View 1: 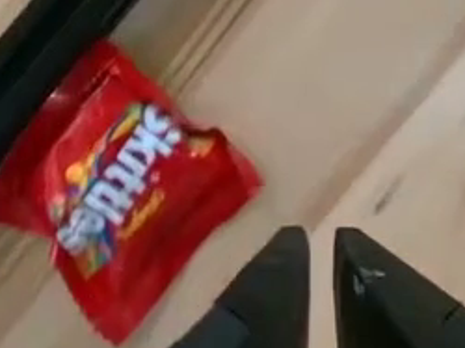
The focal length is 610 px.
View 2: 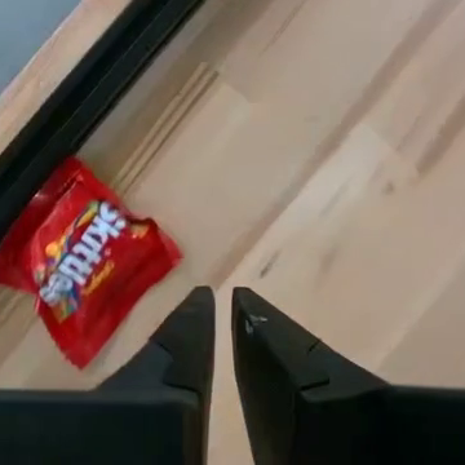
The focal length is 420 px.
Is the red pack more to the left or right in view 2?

Left.

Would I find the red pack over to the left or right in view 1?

Left.

